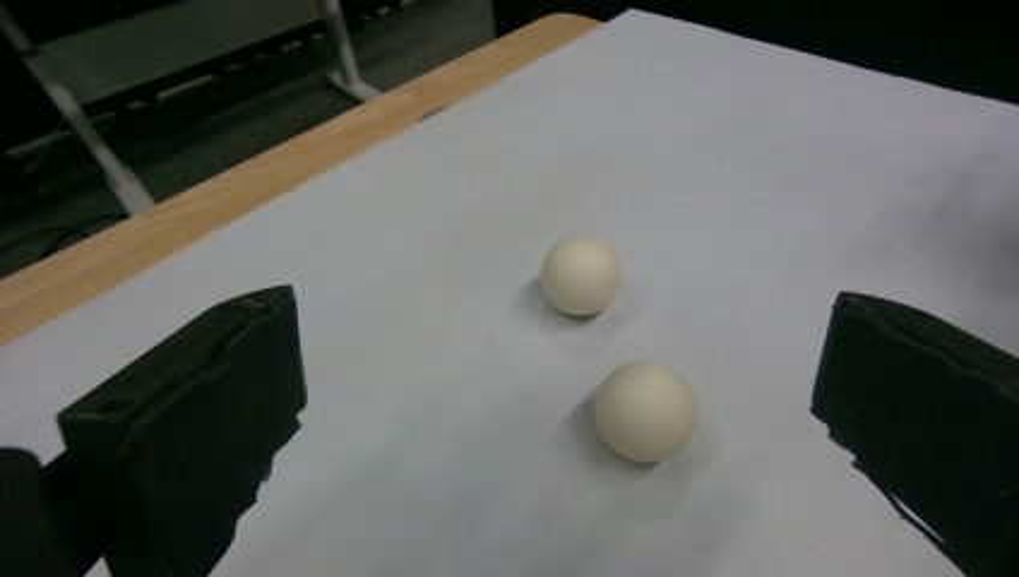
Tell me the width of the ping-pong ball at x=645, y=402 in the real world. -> Approximately 0.038 m.
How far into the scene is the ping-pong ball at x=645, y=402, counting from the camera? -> Approximately 0.194 m.
